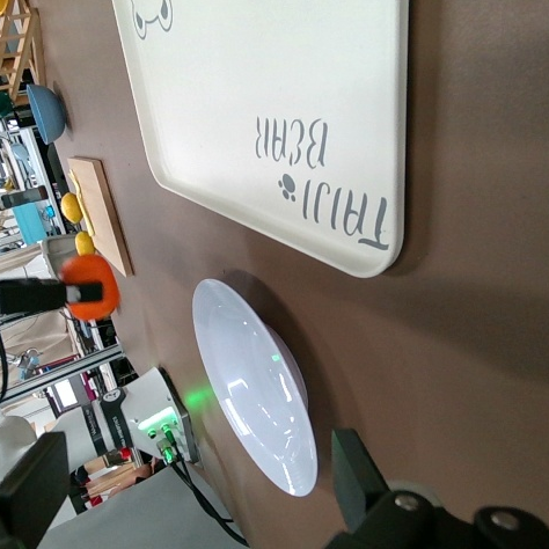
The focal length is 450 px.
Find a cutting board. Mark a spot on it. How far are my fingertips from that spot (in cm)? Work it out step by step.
Where the fingertips would meet: pixel (201, 436), depth ≈ 16.4 cm
Cutting board: pixel (108, 236), depth ≈ 96.8 cm
Forward = object depth - fingertip depth = 96.8 - 16.4 = 80.4 cm
Right of the fingertips ≈ -25.4 cm
Down from the fingertips ≈ -13.7 cm
Straight-line distance = sqrt(forward^2 + right^2 + down^2) = sqrt(80.4^2 + (-25.4)^2 + (-13.7)^2) = 85.4 cm
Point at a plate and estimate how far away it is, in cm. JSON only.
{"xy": [253, 370], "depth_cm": 47.0}
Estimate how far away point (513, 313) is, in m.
0.194
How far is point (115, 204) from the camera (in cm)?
86.4
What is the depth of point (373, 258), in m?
0.256
